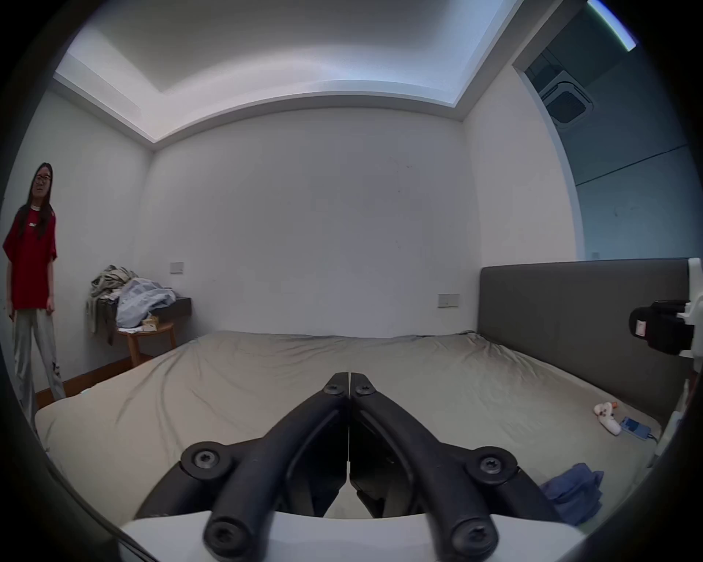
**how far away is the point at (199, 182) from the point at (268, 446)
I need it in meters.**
2.03 meters

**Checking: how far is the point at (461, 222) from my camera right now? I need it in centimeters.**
137 centimeters

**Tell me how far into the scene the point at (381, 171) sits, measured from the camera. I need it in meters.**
1.36 meters

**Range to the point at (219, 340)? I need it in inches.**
45 inches

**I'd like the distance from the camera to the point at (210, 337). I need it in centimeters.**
118 centimeters

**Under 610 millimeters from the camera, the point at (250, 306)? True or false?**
false

